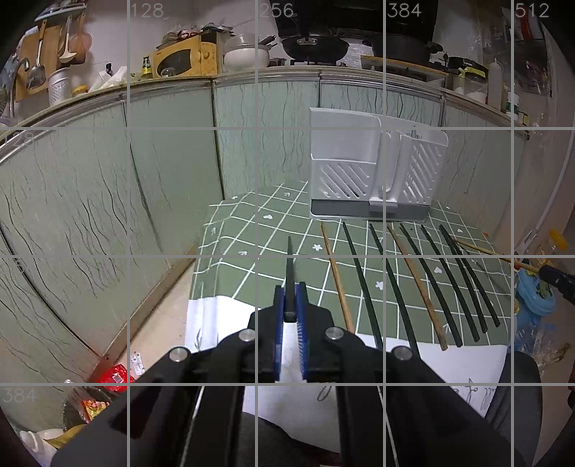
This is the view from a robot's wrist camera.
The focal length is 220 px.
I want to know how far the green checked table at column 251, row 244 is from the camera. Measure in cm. 32.6
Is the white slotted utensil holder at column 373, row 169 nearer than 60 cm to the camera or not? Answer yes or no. yes
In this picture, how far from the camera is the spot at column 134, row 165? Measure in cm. 51.9
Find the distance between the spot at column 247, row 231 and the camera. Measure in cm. 34.9
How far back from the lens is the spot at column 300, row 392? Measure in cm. 16.3
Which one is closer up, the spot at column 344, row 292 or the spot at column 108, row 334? spot at column 344, row 292
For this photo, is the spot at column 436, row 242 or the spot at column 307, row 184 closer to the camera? spot at column 436, row 242
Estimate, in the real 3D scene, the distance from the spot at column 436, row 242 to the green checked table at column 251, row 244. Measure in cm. 31.9
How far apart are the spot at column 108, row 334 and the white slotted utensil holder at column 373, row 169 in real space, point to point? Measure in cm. 83.4
